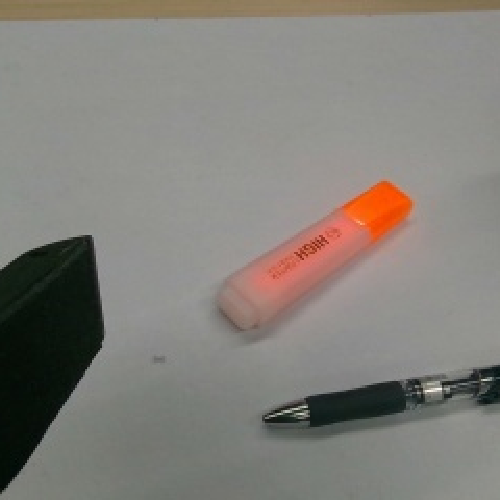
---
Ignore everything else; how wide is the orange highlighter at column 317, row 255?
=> around 23 mm
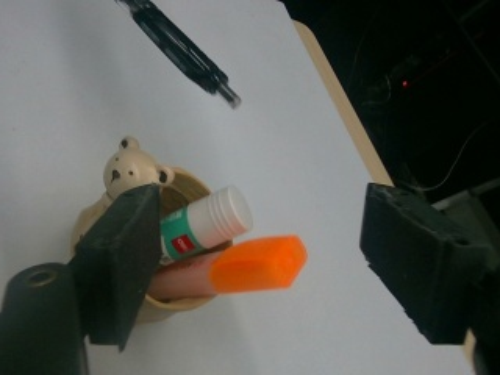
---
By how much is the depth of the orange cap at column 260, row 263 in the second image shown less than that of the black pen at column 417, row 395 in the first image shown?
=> 35 mm
